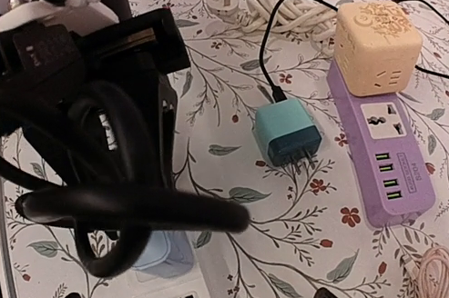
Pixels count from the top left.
The width of the plug at [288, 137] is 4.8 cm.
Checking the plug at [288, 137] against the tan cube at [377, 42], the one with less depth is the tan cube.
